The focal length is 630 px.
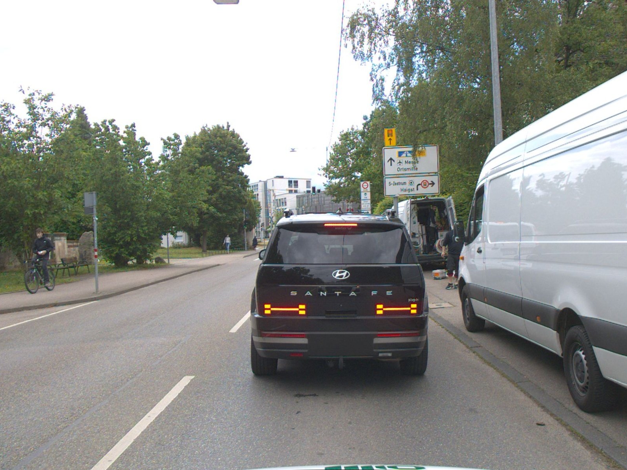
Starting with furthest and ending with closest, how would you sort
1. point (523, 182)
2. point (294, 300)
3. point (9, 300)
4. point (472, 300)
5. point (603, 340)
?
point (9, 300)
point (472, 300)
point (523, 182)
point (294, 300)
point (603, 340)

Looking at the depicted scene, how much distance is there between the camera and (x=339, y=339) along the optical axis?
6.12 metres

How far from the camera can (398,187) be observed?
22.9 metres

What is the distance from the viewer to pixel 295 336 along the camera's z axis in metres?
6.00

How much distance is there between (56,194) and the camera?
21.7 m

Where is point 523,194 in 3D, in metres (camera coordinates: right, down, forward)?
(2.28, -0.42, 6.77)

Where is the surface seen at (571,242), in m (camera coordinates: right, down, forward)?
(2.24, 0.06, 5.39)

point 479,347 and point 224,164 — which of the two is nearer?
point 479,347

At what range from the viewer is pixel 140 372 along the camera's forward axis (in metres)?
7.14

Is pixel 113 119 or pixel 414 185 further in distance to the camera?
pixel 113 119

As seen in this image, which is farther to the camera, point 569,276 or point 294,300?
point 294,300

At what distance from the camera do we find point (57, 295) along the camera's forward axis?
1917cm

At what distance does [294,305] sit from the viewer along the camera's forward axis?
6.01m

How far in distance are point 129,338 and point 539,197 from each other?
6503mm

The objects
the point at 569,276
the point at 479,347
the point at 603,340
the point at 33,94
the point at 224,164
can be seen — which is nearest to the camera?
the point at 603,340

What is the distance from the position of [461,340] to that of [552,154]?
3733 millimetres

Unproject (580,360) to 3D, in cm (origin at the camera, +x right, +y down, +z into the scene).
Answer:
(234, 105, 545)

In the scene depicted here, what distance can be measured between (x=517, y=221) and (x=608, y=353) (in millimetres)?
2413

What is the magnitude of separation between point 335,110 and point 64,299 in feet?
40.8

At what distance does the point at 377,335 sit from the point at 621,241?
2389 mm

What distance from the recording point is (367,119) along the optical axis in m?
63.5

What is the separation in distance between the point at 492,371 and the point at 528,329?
61 centimetres

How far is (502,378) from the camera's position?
6.67m
